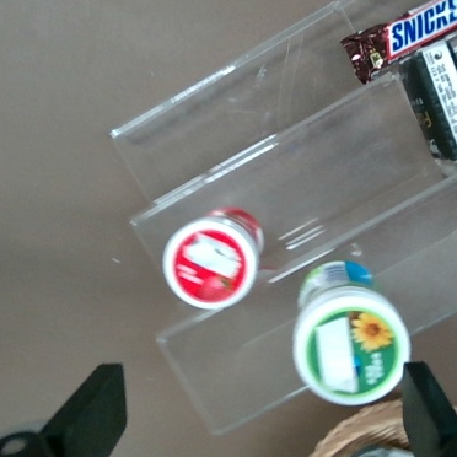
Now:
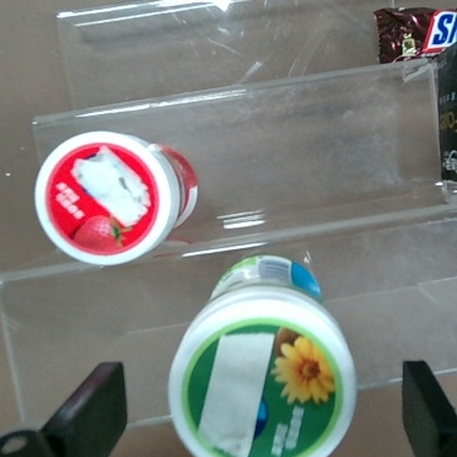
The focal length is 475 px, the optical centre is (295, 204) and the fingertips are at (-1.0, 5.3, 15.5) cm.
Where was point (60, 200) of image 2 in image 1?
[185, 276]
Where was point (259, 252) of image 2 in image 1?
[320, 262]
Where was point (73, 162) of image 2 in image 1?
[182, 249]
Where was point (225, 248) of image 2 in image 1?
[296, 267]
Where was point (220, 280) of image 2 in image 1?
[300, 290]
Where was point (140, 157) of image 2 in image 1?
[223, 231]
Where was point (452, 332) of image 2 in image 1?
out of view
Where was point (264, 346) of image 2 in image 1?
[343, 325]
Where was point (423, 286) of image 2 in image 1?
[440, 245]
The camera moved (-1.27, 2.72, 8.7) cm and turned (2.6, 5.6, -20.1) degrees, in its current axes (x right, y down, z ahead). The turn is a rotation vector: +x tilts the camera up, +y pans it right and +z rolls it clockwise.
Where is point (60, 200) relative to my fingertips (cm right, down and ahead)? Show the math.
Same point in image 1: (185, 276)
Lens distortion: small
Corrected for the turn = (185, 276) rotated by (-2.6, -5.6, 20.1) degrees = (112, 248)
Disparity in x = 112 − 60 = 52 px
Pixels from centre = 112 − 295 = -183 px
Depth = (focal length × move right − pixels from centre × move ahead) ÷ disparity = (475 × (-1.27) − (-183) × 8.7) ÷ 52 = (-603.25 − (-1592.1)) ÷ 52 = 988.85 ÷ 52 = 19.0 cm
Right of the camera = (x − centre x) × depth ÷ focal length = (60 − 295) × 19.0 ÷ 475 = -9.4 cm
Down from the camera = (y − centre y) × depth ÷ focal length = (200 − 204) × 19.0 ÷ 475 = -0.2 cm
Offset = (right, down, depth) − fingertips = (-9.4, -0.2, 19.0) − (-1.0, 5.3, 15.5) = (-8.4, -5.5, 3.5) cm
Between the fingers? no
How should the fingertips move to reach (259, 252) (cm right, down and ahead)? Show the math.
Same point in image 1: (320, 262)
Lens distortion: small
Corrected for the turn = (320, 262) rotated by (-2.6, -5.6, 20.1) degrees = (249, 281)
Disparity in y = 281 − 252 = 29 px
Pixels from centre = 281 − 204 = 77 px
Depth = (focal length × move down − pixels from centre × move ahead) ÷ disparity = (475 × 2.72 − 77 × 8.7) ÷ 29 = (1292 − 669.9) ÷ 29 = 622.1 ÷ 29 = 21.5 cm
Right of the camera = (x − centre x) × depth ÷ focal length = (259 − 295) × 21.5 ÷ 475 = -1.6 cm
Down from the camera = (y − centre y) × depth ÷ focal length = (252 − 204) × 21.5 ÷ 475 = 2.2 cm
Offset = (right, down, depth) − fingertips = (-1.6, 2.2, 21.5) − (-1.0, 5.3, 15.5) = (-0.6, -3.1, 6.0) cm
Between the fingers? no
